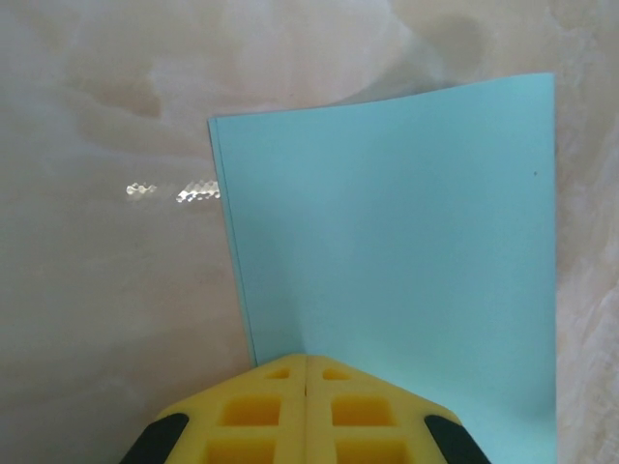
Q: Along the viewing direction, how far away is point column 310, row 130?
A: 3.1 inches.
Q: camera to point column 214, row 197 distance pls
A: 2.8 inches.
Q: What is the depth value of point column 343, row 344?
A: 3.8 inches.
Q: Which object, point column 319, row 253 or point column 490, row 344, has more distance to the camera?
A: Point column 490, row 344.
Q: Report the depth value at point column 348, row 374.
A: 3.1 inches.
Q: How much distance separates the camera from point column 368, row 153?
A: 3.5 inches.
